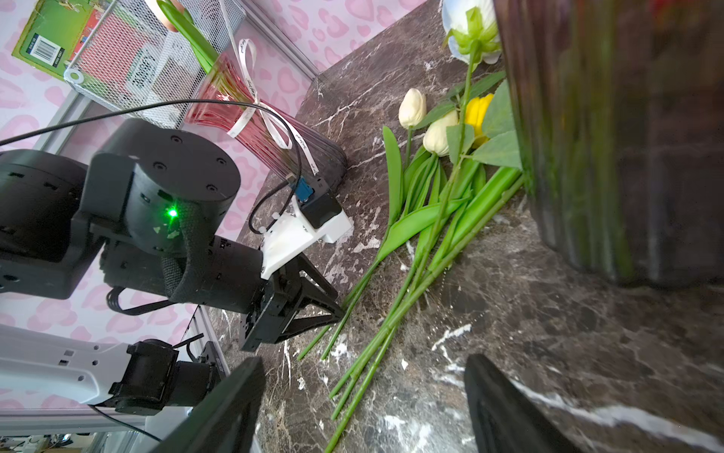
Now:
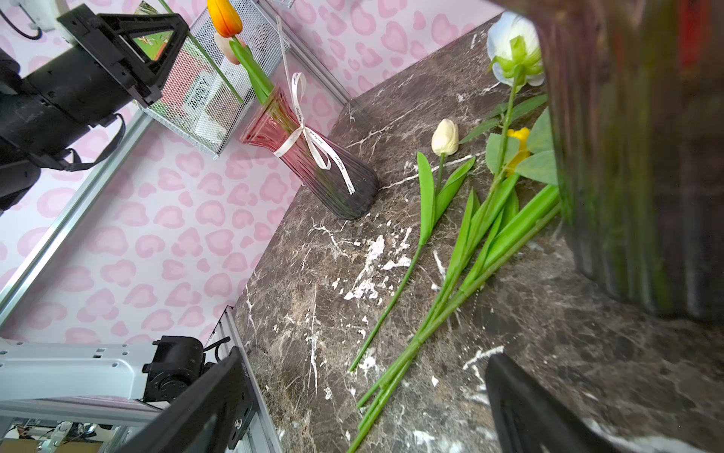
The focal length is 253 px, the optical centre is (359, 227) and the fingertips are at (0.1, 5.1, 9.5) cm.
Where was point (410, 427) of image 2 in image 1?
[381, 413]
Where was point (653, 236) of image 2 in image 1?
[615, 203]
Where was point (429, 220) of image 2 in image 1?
[397, 197]
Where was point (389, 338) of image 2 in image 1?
[360, 323]
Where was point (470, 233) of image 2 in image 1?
[438, 209]
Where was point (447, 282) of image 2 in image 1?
[416, 262]
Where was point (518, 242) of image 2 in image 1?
[484, 217]
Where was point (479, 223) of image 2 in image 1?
[447, 198]
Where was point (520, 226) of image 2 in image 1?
[487, 199]
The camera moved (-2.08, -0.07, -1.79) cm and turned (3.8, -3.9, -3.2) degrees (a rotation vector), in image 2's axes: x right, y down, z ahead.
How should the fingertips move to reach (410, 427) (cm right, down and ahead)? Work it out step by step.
In image 1: (381, 413)
Lens distortion: small
Without the rotation = (381, 413) rotated by (-3.8, 3.9, 3.2) degrees = (389, 443)
Disparity in x = 389 − 410 = -21 px
Pixels from centre = 389 − 359 = 30 px
Depth = (focal length × move right − pixels from centre × move ahead) / disparity = (253 × (-2.08) − 30 × (-1.79)) / (-21) = (-526.24 − (-53.7)) / (-21) = -472.54 / (-21) = 22.5 cm
Right of the camera ≈ 4.5 cm
Down from the camera ≈ 16.6 cm
From the fingertips = (right, down, depth) − fingertips = (4.5, 16.6, 22.5) − (0.1, 5.1, 9.5) = (4.4, 11.5, 13.0) cm
If I closed now, would that point be between the fingertips? no
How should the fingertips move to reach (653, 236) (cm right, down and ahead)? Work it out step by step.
In image 1: (615, 203)
Lens distortion: small
Without the rotation = (615, 203) rotated by (-3.8, 3.9, 3.2) degrees = (652, 235)
Disparity in x = 652 − 653 = -1 px, too small to triangulate
Estimated depth ≈ 11.0 cm
Right of the camera = (x − centre x) × depth / focal length = (653 − 359) × 11.0 / 253 = 12.8 cm
Down from the camera = (y − centre y) × depth / focal length = (236 − 227) × 11.0 / 253 = 0.4 cm
From the fingertips = (right, down, depth) − fingertips = (12.8, 0.4, 11.0) − (0.1, 5.1, 9.5) = (12.7, -4.7, 1.5) cm
If I closed now, would that point be between the fingertips? no
